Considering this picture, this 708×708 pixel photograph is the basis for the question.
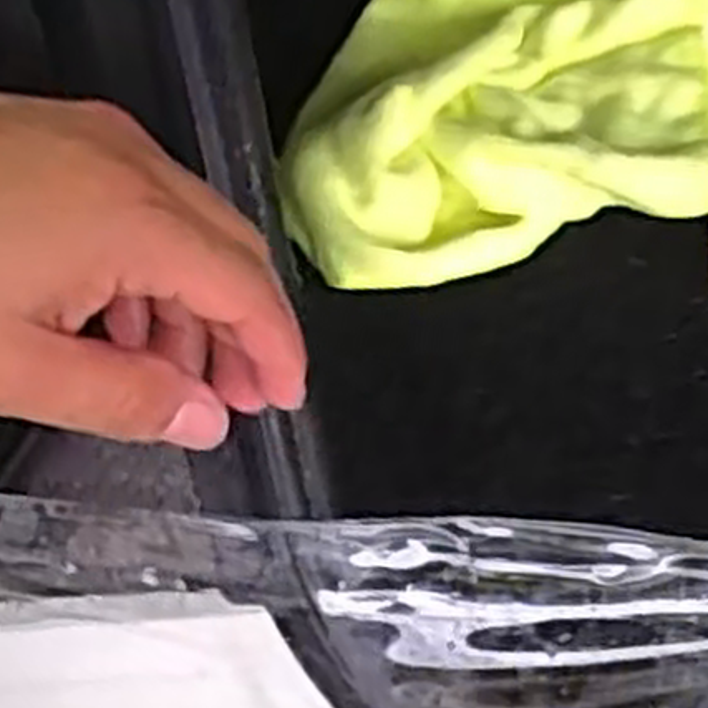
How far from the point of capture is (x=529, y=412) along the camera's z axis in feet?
1.737

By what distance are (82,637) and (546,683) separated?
151 millimetres

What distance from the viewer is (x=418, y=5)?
27.53 inches

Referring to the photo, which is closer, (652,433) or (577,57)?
(652,433)

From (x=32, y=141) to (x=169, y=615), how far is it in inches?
7.06

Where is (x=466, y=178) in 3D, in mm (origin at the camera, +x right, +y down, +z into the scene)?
(50, -76, 577)

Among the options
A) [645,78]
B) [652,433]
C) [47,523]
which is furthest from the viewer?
[645,78]

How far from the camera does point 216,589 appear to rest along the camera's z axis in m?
0.417

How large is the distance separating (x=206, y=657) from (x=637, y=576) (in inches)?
5.58

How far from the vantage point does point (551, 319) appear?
0.562 m

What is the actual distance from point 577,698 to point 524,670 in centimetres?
2.0

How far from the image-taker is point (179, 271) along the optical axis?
306 mm

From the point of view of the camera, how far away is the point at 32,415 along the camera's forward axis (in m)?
0.310

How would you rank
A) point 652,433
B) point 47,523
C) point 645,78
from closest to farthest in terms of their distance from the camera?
point 47,523 → point 652,433 → point 645,78

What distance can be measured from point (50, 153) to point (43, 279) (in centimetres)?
2.8

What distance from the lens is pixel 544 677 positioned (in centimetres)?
42.0

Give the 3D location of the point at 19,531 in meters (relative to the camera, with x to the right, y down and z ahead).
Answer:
(-0.102, 0.055, 0.411)

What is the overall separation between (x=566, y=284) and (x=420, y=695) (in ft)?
0.735

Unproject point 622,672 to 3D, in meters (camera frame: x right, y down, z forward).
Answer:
(0.088, 0.104, 0.418)

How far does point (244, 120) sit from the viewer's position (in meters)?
0.387

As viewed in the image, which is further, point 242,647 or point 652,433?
point 652,433

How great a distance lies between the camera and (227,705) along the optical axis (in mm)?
430
